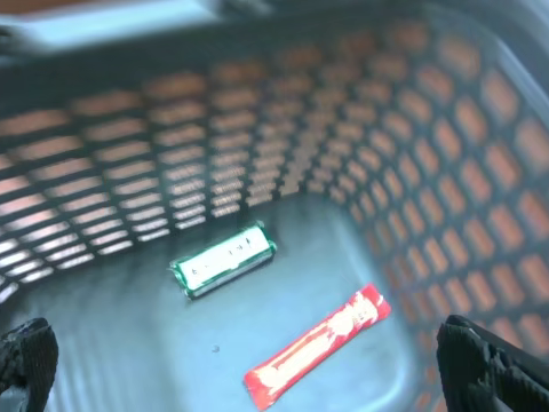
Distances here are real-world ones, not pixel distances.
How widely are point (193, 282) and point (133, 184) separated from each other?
0.121 meters

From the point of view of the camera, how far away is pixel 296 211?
0.391 meters

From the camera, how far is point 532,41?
0.185 metres

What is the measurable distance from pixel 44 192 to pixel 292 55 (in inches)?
6.37

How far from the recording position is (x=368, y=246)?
378 mm

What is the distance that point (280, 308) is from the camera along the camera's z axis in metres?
0.358

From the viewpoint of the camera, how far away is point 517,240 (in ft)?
0.759

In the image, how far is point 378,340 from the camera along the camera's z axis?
1.182 ft

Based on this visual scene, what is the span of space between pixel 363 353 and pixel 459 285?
116mm

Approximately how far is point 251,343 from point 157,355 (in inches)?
3.34

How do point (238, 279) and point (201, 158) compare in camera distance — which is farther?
point (238, 279)

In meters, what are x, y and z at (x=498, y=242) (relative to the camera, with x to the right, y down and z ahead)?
(0.142, 0.023, 0.244)

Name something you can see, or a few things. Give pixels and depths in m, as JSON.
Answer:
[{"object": "red sachet", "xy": [317, 346], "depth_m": 0.340}, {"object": "green-and-white stick pack", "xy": [223, 260], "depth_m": 0.340}]

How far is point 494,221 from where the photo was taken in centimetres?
24.1

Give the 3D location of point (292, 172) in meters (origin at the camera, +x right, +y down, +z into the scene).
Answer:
(0.015, -0.030, 0.333)

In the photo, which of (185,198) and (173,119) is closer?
(173,119)

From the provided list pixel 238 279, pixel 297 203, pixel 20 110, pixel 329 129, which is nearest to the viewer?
pixel 20 110

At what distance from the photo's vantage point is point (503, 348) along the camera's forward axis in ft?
0.250
